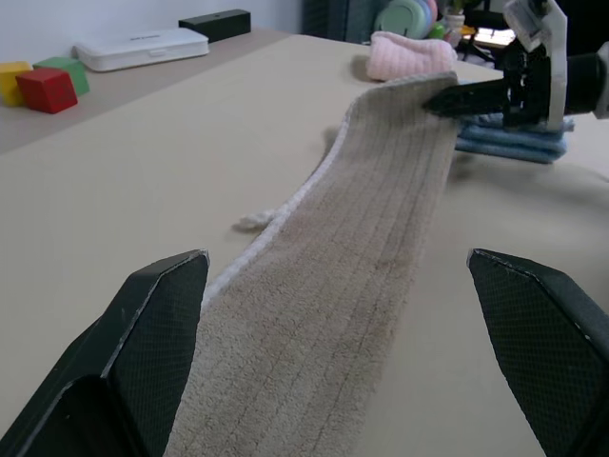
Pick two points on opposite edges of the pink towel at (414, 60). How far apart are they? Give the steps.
Actual span ≈ 12.6 cm
Edge pixels: (371, 54), (453, 66)
Span in the image = sqrt((453 - 371)^2 + (66 - 54)^2) = 83 px
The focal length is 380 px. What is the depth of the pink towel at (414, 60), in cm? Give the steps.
Depth = focal length * actual span / span in the image = 380 * 12.6 / 83 = 57.7 cm
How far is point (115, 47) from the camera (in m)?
0.561
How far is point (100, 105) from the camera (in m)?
0.456
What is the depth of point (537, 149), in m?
0.391
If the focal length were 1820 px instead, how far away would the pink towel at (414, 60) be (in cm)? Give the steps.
Depth = focal length * actual span / span in the image = 1820 * 12.6 / 83 = 276.3 cm
